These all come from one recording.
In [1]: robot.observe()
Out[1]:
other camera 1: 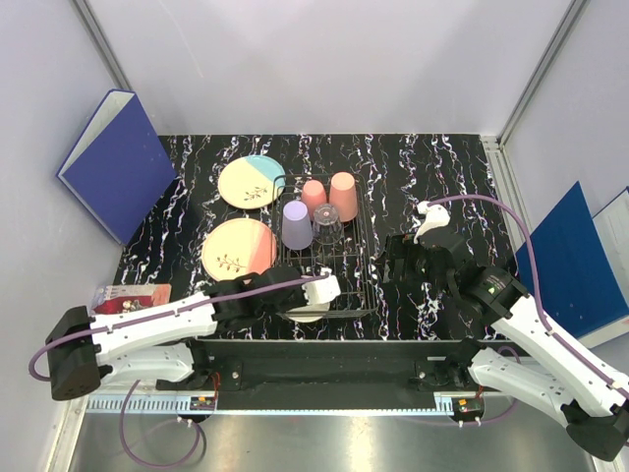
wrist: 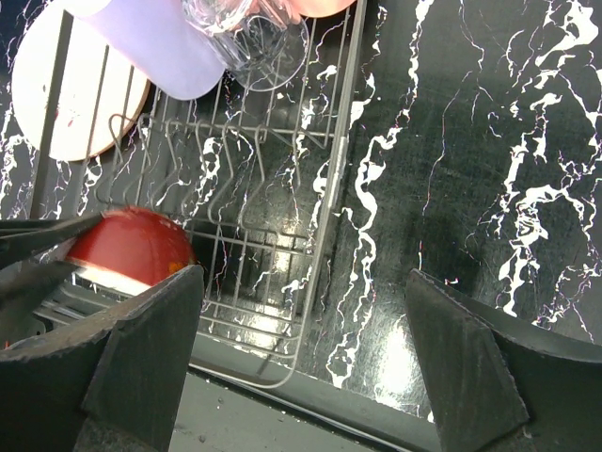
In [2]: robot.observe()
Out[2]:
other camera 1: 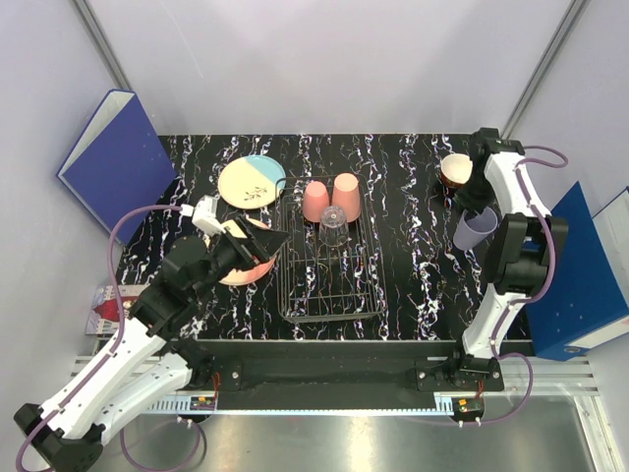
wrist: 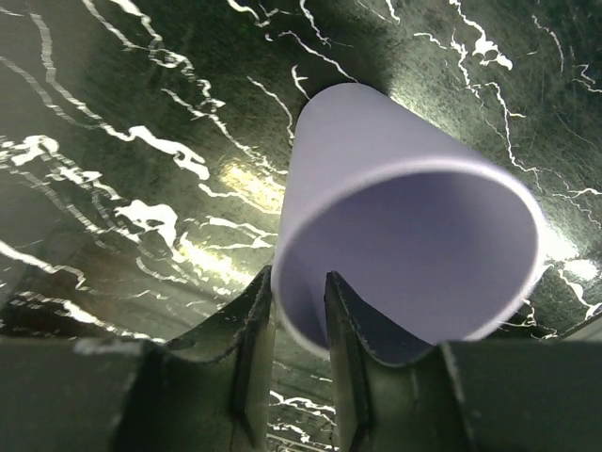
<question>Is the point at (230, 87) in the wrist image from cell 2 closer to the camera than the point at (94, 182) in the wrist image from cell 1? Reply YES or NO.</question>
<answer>YES</answer>
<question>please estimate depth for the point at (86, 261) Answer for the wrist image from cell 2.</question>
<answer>27.3 cm</answer>
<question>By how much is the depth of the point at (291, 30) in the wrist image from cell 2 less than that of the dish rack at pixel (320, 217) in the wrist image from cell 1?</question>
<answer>15.9 cm</answer>
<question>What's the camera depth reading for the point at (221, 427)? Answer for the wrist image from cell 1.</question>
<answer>36.6 cm</answer>
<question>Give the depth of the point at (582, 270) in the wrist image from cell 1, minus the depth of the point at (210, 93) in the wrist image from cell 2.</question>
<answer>7.7 cm</answer>
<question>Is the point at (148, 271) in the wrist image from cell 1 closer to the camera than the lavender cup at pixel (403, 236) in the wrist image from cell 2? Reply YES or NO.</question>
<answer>NO</answer>
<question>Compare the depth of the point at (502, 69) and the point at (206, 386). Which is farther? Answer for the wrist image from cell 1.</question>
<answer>the point at (206, 386)</answer>
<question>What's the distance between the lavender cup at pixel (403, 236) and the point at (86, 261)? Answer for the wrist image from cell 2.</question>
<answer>23.3 cm</answer>
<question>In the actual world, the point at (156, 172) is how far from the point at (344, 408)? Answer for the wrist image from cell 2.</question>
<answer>19.0 cm</answer>
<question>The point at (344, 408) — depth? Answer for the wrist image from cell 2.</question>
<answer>10.1 cm</answer>
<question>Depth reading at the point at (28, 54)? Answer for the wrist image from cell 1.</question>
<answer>46.0 cm</answer>
